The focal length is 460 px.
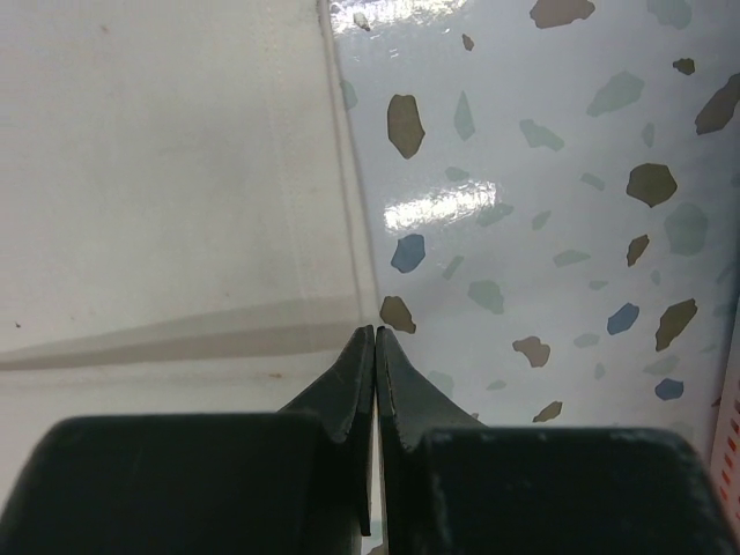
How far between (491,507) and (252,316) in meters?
0.154

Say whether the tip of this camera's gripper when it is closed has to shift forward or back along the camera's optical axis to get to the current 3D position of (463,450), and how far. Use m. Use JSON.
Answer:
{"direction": "back", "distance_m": 0.117}

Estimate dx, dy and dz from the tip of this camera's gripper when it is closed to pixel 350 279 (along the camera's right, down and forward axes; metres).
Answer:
(-0.009, -0.020, 0.024)

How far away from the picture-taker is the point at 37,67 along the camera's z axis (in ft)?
0.441

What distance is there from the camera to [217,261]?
0.164m

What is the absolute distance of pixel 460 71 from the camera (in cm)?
14.9

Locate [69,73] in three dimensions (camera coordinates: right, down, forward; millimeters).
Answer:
(-94, -64, 136)

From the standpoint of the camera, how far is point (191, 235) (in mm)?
159

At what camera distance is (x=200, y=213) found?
0.156 meters

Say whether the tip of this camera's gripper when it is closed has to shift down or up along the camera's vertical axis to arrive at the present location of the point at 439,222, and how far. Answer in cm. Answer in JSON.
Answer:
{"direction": "up", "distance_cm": 4.1}

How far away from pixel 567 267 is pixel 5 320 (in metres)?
0.213

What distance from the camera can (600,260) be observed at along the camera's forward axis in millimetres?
183

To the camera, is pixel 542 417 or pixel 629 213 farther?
pixel 542 417

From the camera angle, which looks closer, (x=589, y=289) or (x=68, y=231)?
(x=68, y=231)

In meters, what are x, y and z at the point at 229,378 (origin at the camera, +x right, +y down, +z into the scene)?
(-0.060, 0.038, 0.182)

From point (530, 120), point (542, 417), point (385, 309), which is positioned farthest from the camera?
point (542, 417)

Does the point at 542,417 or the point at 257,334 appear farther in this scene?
the point at 542,417

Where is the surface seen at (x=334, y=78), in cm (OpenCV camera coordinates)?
(-1.4, -6.6, 14.5)

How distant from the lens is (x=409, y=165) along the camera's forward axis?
159 mm

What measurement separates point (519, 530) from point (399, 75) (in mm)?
145

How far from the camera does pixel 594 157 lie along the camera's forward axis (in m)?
0.166

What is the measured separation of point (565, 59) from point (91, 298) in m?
0.186

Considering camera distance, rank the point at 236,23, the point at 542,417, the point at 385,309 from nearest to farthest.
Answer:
the point at 236,23 < the point at 385,309 < the point at 542,417

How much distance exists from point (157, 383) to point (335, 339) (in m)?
0.072

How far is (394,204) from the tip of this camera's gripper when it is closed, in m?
0.050

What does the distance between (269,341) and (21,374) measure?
0.094 metres

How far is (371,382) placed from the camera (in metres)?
0.104
